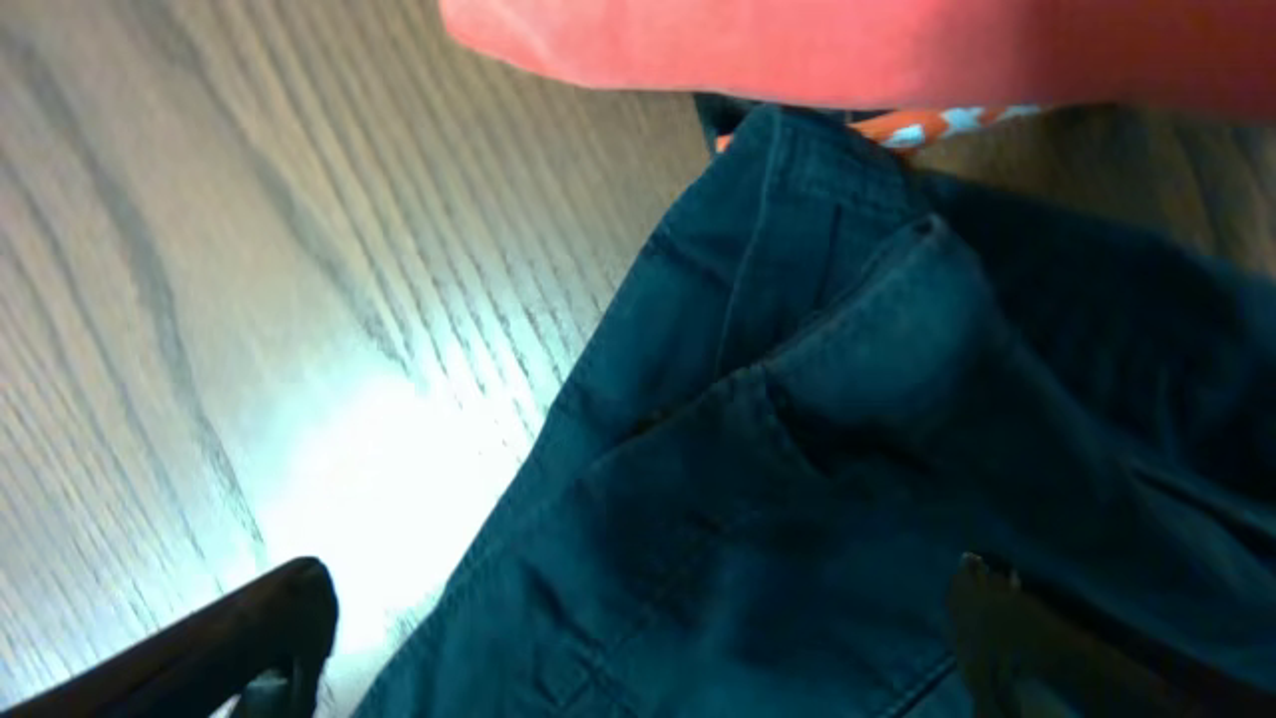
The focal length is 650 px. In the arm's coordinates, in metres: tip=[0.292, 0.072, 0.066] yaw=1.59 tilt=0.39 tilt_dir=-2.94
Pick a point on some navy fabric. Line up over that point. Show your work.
Navy fabric: at (840, 459)
Spot straight below the gripper: (660, 468)
Offset right in the image ≈ 0.045 m
Offset up in the image ≈ 0.004 m
Image right, in the arm's axes = (cos(yaw), sin(yaw)) = (cos(1.59), sin(1.59)) = (-0.019, 1.000)
Image up, in the arm's axes = (-sin(yaw), cos(yaw)) = (-1.000, -0.019)
Move = offset right * image right + offset up * image up = 0.045 * (-0.019, 1.000) + 0.004 * (-1.000, -0.019) = (-0.005, 0.045) m
New position = tip + move = (0.292, 0.072) + (-0.005, 0.045) = (0.287, 0.117) m
Length of the move = sqrt((-0.005)^2 + 0.045^2) = 0.045 m
Already lined up (within 0.02 m)? 0.045 >= 0.02, so no
